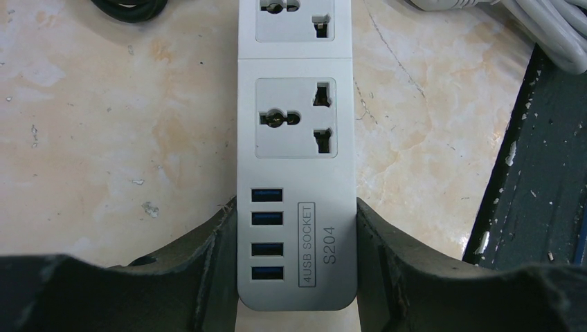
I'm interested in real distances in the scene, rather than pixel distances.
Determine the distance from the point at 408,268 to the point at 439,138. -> About 5.5 in
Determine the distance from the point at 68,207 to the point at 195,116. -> About 2.9 in
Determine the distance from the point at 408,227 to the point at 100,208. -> About 6.3 in
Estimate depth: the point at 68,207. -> About 5.4 in
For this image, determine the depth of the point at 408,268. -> About 2.7 in
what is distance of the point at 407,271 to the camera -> About 2.8 in
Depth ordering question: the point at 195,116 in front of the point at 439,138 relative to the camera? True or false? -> True
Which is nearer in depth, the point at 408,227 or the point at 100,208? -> The point at 100,208
